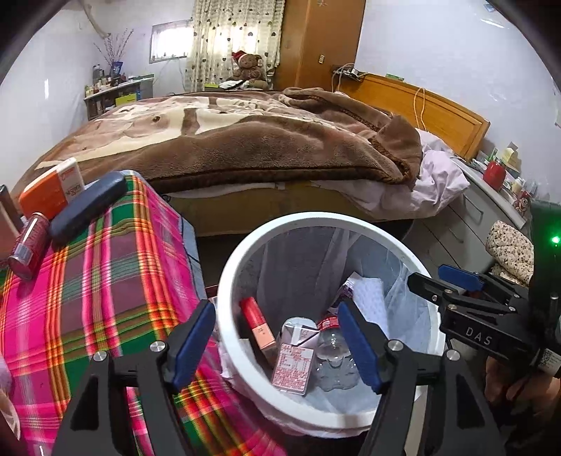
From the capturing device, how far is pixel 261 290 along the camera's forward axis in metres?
0.279

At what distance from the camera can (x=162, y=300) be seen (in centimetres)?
17.0

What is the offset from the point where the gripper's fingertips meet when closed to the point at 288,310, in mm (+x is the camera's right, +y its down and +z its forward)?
(15, 62, 185)

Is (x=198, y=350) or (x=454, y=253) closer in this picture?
(x=198, y=350)

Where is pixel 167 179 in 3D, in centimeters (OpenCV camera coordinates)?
(-26.3, -15.9, 44.9)

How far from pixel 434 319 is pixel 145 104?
5.785 ft

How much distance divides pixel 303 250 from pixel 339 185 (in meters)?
0.373

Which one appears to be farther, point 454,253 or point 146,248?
point 454,253

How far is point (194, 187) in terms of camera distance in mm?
483

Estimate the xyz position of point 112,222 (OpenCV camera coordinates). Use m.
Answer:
(-0.214, -0.030, 0.218)

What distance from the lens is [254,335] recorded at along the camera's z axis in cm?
19.6

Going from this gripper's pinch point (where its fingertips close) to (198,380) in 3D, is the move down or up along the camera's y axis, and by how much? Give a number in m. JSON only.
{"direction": "down", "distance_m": 0.065}

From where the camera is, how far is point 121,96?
1.347 meters

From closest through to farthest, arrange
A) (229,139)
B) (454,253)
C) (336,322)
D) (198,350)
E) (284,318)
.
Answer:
1. (198,350)
2. (336,322)
3. (284,318)
4. (229,139)
5. (454,253)

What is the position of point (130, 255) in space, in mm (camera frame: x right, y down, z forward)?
(-156, 9, 191)

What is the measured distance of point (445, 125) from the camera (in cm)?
73.5

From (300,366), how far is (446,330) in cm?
13.7

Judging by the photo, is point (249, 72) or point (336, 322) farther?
point (249, 72)

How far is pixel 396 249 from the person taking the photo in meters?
0.248

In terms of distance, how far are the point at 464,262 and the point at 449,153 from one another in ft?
1.283

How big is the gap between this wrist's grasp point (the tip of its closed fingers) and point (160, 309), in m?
0.108

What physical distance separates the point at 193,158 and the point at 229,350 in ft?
1.528

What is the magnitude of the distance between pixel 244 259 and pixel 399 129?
2.598ft

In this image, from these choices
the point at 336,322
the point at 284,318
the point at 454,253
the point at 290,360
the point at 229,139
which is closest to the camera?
the point at 290,360

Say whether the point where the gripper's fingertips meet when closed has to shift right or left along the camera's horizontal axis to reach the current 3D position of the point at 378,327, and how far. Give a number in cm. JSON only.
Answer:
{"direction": "right", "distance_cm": 4.7}

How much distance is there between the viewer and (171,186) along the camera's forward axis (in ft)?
1.509

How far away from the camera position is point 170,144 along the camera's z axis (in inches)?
18.50
